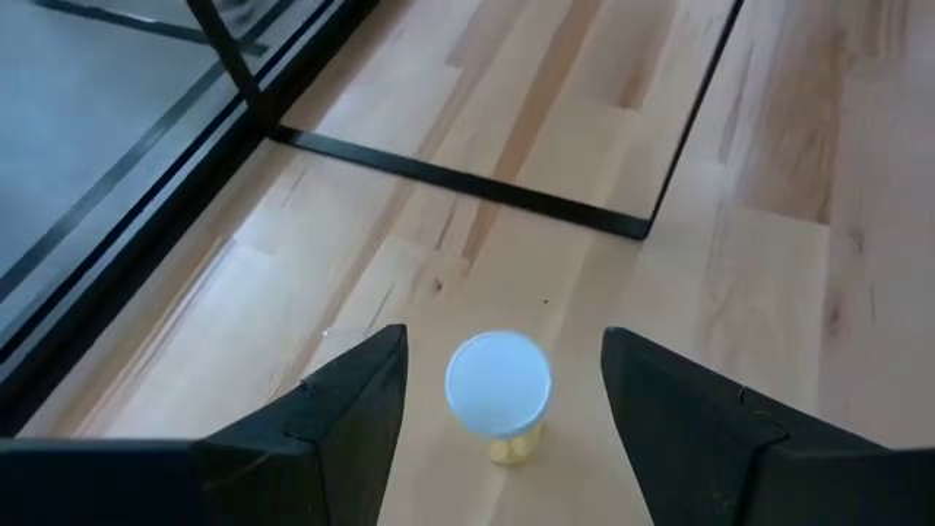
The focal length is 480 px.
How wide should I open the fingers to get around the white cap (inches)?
1.0 inches
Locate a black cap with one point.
no black cap in view
